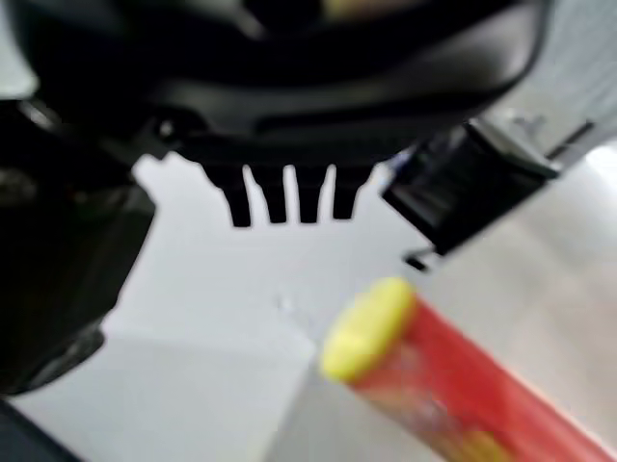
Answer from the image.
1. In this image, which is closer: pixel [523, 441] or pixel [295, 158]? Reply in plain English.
Pixel [295, 158].
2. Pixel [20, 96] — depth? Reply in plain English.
Roughly 2.2 in from the viewpoint.
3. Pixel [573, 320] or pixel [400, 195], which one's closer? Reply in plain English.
Looks like pixel [573, 320].
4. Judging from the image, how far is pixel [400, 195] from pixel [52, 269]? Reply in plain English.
Approximately 38.4 in.
